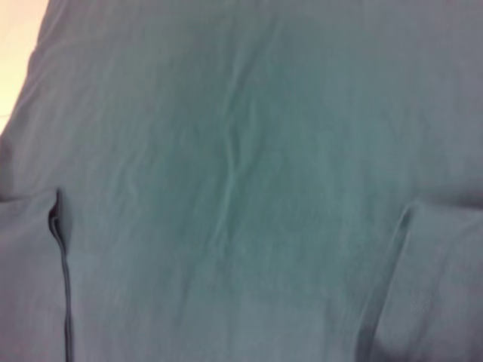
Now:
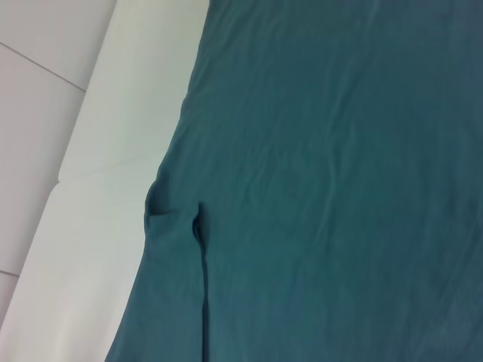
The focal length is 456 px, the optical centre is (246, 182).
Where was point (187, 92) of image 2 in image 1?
[36, 43]
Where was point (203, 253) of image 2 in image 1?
[63, 253]
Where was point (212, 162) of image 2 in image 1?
[73, 137]
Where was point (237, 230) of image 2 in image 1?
[109, 226]
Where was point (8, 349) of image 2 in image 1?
out of view
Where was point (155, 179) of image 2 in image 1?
out of view
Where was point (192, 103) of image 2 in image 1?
[43, 59]
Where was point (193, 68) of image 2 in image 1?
[43, 14]
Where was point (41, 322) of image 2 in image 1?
out of view
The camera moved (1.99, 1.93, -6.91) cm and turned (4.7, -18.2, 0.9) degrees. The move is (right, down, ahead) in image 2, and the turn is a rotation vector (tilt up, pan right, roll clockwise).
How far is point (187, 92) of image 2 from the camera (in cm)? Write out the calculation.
Same point in image 1: (36, 43)
Lens distortion: small
Corrected for the turn = (36, 43) rotated by (-4.7, 18.2, -0.9) degrees = (195, 95)
Shift in x = 195 − 187 = 8 px, too small to triangulate
Estimated depth ≈ 62.8 cm
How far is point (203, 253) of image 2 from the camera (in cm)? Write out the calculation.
Same point in image 1: (63, 253)
Lens distortion: small
Corrected for the turn = (63, 253) rotated by (-4.7, 18.2, -0.9) degrees = (217, 287)
Shift in y = 287 − 253 = 34 px
Pixels from centre = 287 − 182 = 105 px
Depth = (focal length × move down − pixels from centre × move ahead) ÷ shift = (456 × 1.93 − 105 × (-6.91)) ÷ 34 = (880.08 − (-725.55)) ÷ 34 = 1605.63 ÷ 34 = 47.2 cm
